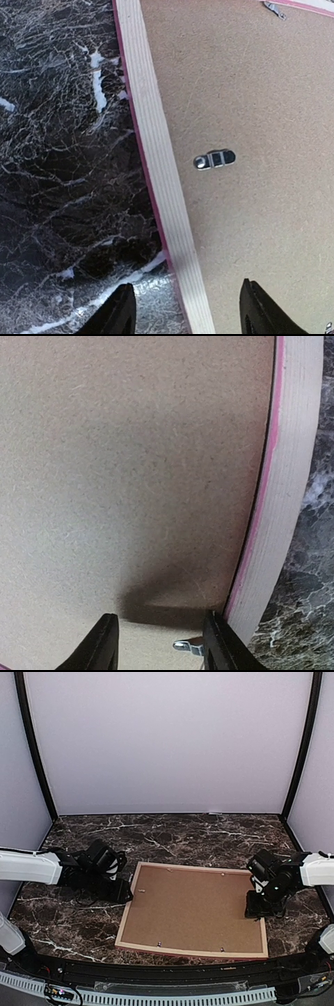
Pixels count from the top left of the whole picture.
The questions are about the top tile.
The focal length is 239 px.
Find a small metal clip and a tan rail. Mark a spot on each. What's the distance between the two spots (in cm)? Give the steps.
Small metal clip: at (214, 159), depth: about 13.6 cm
Tan rail: at (157, 160), depth: about 12.8 cm
Gap across the image: about 3.2 cm
Depth gap = 13.6 - 12.8 = 0.8 cm
Distance = sqrt(gap across the image^2 + depth gap^2) = sqrt(3.2^2 + 0.8^2) = 3.3 cm
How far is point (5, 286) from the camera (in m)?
0.107
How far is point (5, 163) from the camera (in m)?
0.111
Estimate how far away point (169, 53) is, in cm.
13.2
